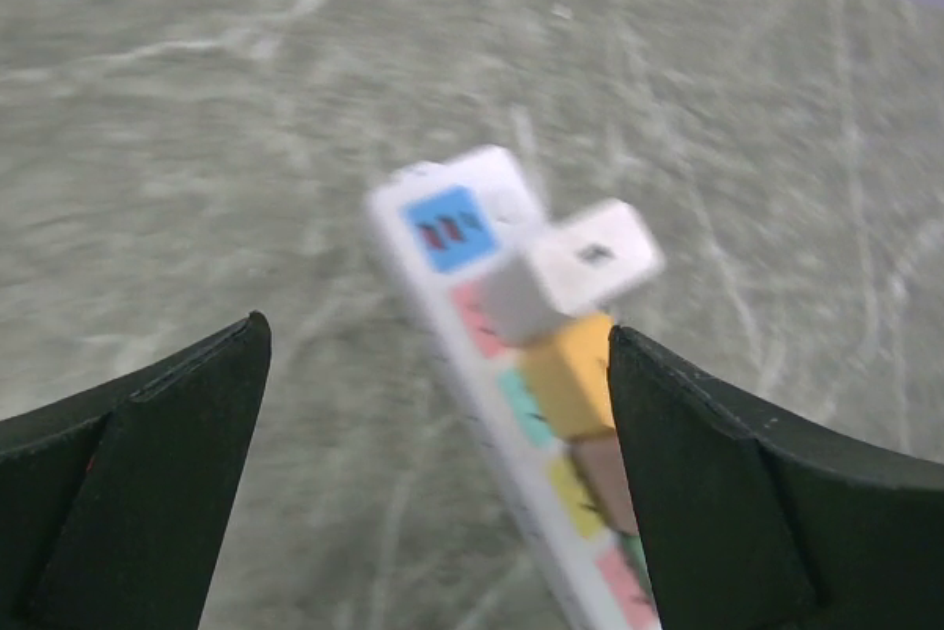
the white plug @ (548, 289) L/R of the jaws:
Right.
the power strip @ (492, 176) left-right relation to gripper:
Right.
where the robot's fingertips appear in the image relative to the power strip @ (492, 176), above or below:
Below.
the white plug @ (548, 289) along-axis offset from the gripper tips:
0.056 metres.
